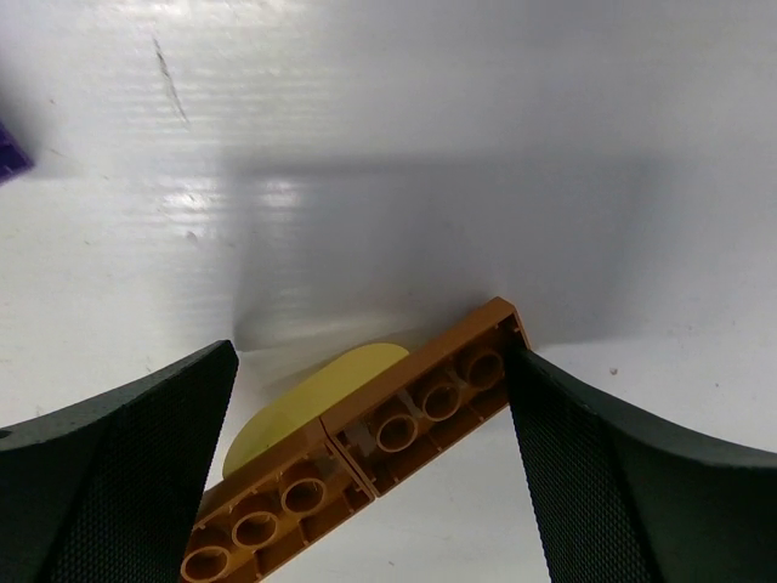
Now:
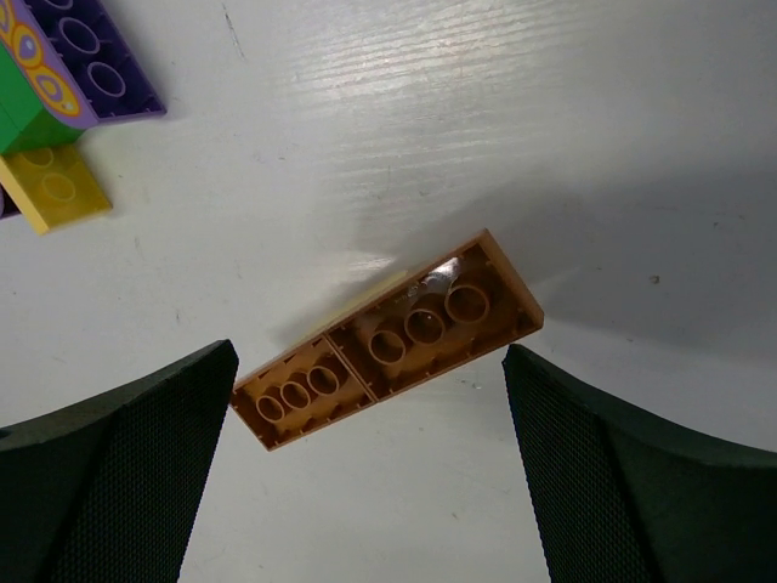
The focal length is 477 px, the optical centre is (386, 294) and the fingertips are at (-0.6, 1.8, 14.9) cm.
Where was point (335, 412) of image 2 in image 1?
[308, 531]
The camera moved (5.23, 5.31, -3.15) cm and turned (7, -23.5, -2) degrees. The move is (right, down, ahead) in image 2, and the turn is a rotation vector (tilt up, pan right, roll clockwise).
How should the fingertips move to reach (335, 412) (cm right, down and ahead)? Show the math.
Same point in image 1: (308, 531)
Lens distortion: small
Corrected for the turn = (308, 531) rotated by (-7, 23.5, 2) degrees = (498, 614)
Disparity in y = 614 − 412 = 202 px
Pixels from centre = 614 − 294 = 320 px
Depth = (focal length × move down − pixels from centre × move ahead) ÷ disparity = (477 × 5.31 − 320 × (-3.15)) ÷ 202 = (2532.87 − (-1008)) ÷ 202 = 3540.87 ÷ 202 = 17.5 cm
Right of the camera = (x − centre x) × depth ÷ focal length = (335 − 386) × 17.5 ÷ 477 = -1.9 cm
Down from the camera = (y − centre y) × depth ÷ focal length = (412 − 294) × 17.5 ÷ 477 = 4.3 cm
Offset = (right, down, depth) − fingertips = (-1.9, 4.3, 17.5) − (-0.6, 1.8, 14.9) = (-1.3, 2.5, 2.6) cm
If I closed now, would that point be between the fingertips? no
